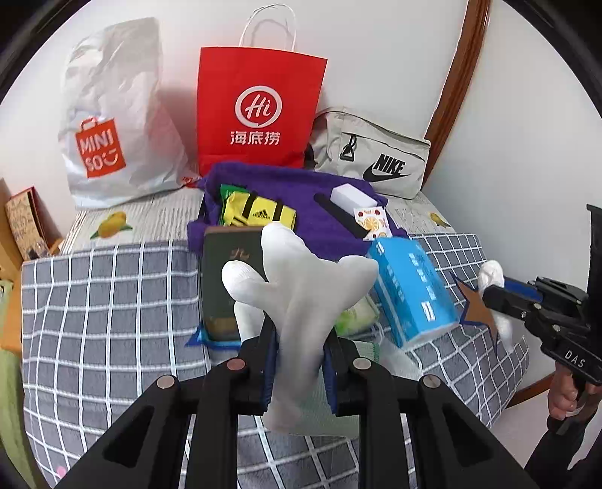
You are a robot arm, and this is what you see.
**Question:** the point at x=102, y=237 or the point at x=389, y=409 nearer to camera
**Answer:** The point at x=389, y=409

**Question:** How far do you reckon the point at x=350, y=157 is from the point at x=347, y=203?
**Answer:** Approx. 12.6 cm

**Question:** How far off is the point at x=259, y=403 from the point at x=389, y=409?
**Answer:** Approx. 4.1 cm

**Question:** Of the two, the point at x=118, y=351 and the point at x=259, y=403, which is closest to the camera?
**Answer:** The point at x=259, y=403

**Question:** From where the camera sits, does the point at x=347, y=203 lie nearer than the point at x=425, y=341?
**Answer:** No

